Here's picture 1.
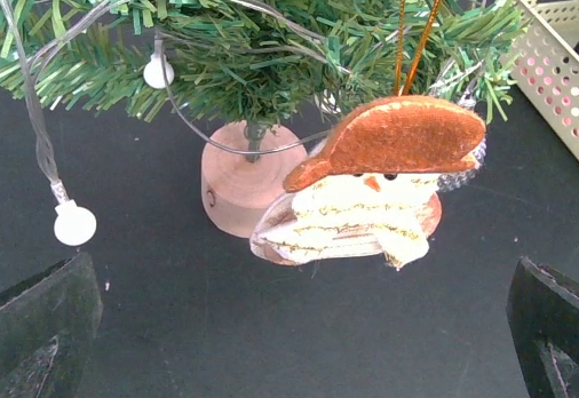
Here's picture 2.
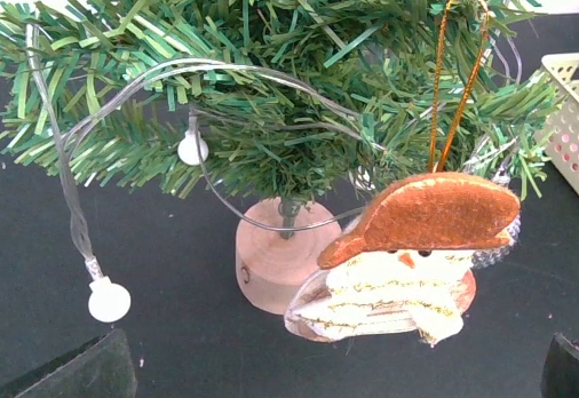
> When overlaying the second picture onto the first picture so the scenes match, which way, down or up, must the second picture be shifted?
Up.
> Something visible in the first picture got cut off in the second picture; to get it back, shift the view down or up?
Down.
